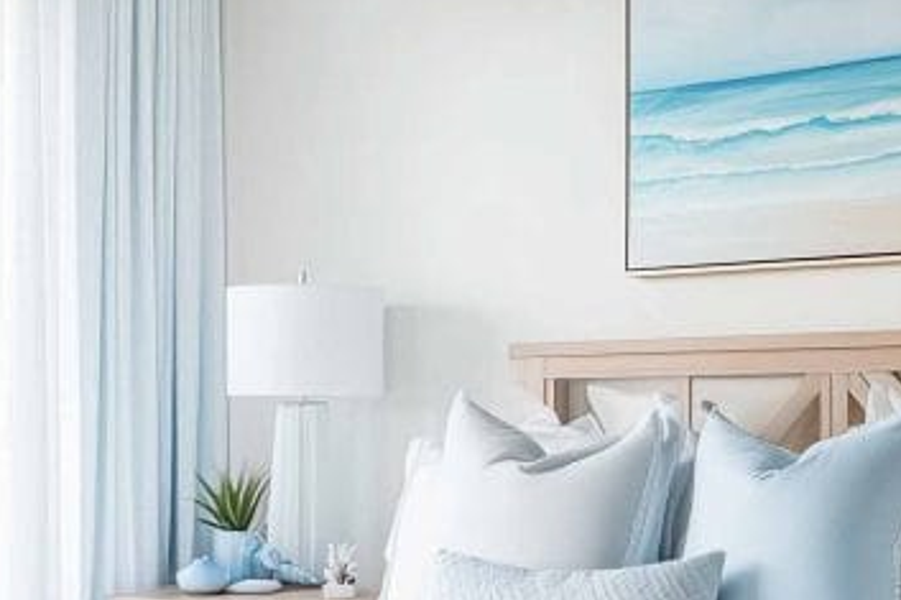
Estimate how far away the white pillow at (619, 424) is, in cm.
453.1
